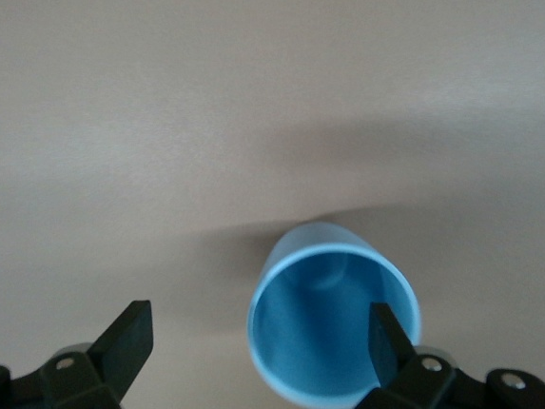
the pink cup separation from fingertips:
no pink cup in view
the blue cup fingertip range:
7 cm
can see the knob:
no
